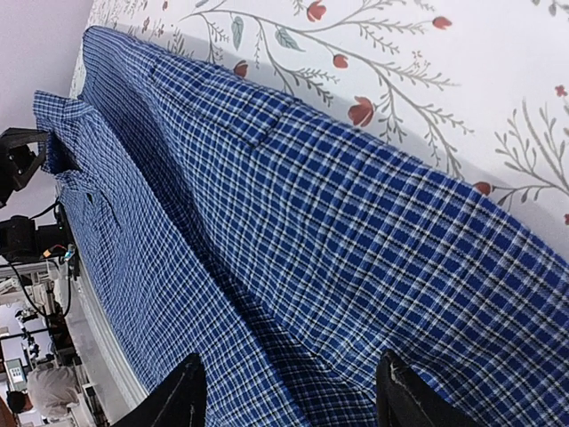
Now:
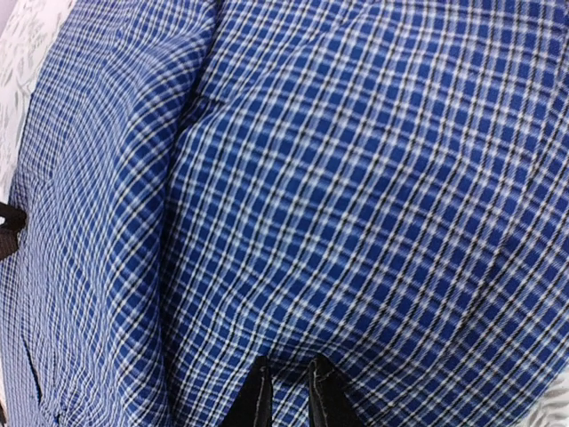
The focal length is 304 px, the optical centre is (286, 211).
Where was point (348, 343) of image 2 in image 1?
moved
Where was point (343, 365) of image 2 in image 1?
moved
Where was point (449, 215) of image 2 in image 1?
moved
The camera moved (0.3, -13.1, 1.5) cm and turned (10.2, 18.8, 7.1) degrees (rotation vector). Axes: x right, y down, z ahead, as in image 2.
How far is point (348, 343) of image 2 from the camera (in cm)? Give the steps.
Same point in image 1: it moved, so can't triangulate
Depth ≈ 8.4 cm
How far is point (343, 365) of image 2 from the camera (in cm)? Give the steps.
Same point in image 1: it moved, so can't triangulate
Depth ≈ 8.4 cm
